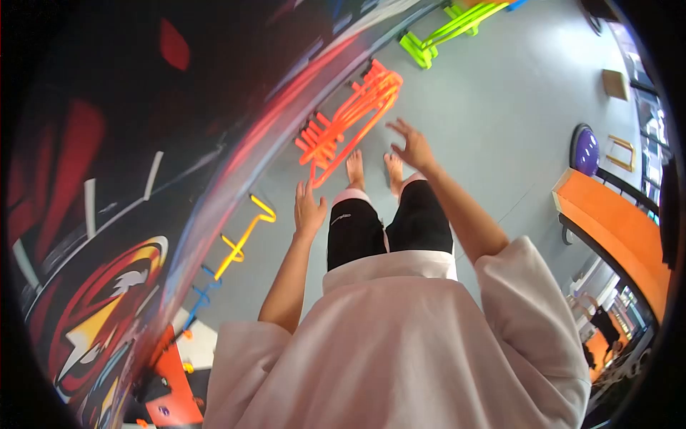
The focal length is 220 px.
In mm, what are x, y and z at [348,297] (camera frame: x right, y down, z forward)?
(12, 140, 351)

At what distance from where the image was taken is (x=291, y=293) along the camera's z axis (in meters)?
0.410

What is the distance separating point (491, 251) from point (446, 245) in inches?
9.38

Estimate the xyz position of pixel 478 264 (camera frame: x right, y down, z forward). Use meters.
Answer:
(0.212, 0.079, 0.285)

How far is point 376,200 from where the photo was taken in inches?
47.31

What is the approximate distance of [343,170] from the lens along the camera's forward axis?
121.8cm

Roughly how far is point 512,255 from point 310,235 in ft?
1.358

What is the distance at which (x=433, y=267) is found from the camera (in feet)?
1.491

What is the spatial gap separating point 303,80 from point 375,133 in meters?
0.748

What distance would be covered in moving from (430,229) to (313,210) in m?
0.308

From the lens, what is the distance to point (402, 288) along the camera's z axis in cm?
32.8

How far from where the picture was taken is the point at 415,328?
0.737ft

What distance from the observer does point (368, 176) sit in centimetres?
119.2

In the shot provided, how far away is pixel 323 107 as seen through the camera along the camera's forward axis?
40.85 inches

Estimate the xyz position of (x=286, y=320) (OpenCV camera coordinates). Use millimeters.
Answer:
(-107, 206, 379)

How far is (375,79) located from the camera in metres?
0.871
